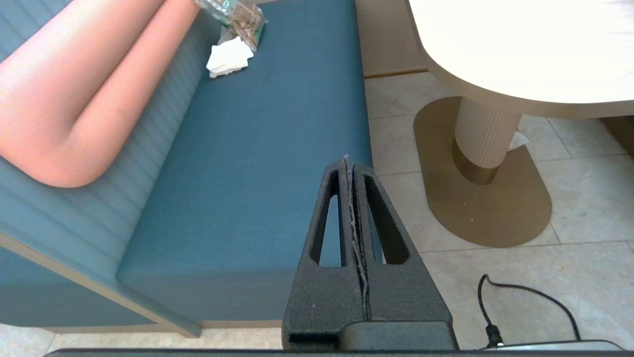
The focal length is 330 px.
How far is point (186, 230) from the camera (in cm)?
67.0
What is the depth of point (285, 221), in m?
0.641
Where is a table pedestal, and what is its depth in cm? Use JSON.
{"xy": [485, 189], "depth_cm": 112.7}
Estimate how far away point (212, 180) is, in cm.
74.5
